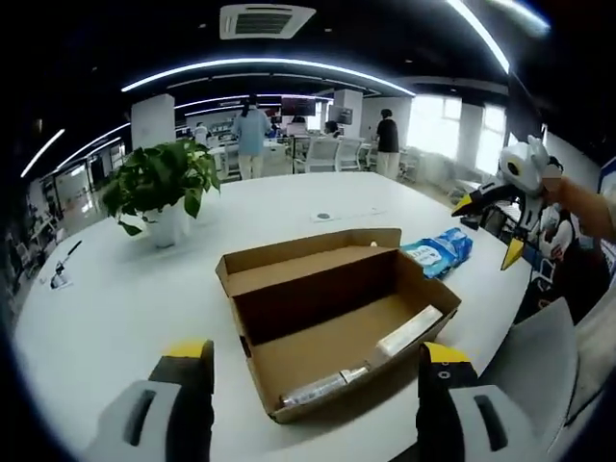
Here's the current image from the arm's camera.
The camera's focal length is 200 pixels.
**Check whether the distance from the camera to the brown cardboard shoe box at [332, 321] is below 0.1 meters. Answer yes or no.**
No.

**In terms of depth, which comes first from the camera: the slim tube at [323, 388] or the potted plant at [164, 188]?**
Pretty sure it's the slim tube.

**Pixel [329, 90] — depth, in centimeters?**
494 centimeters.

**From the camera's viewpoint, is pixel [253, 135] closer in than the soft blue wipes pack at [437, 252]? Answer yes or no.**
No.

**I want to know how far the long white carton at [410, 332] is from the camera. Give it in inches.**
The long white carton at [410, 332] sits about 9 inches away.

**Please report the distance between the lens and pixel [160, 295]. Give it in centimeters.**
Roughly 33 centimeters.

